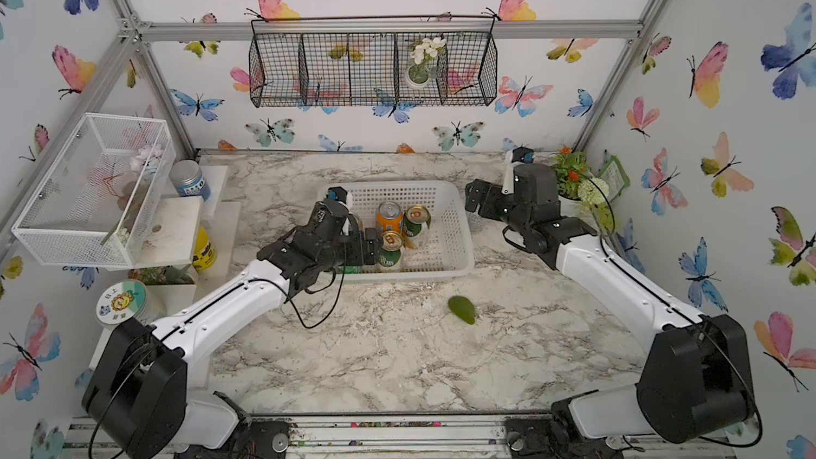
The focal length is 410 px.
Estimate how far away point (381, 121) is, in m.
1.18
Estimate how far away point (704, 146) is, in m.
0.79
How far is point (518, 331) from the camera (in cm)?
89.2
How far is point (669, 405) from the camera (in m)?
0.44
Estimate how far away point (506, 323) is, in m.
0.90
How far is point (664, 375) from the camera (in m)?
0.43
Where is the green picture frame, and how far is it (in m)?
(614, 173), 1.104 m
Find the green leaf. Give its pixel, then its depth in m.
(464, 310), 0.911 m
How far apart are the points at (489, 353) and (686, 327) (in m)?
0.47
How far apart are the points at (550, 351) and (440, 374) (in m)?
0.24
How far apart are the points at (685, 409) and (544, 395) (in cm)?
43.3
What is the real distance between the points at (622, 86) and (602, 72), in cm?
6.1
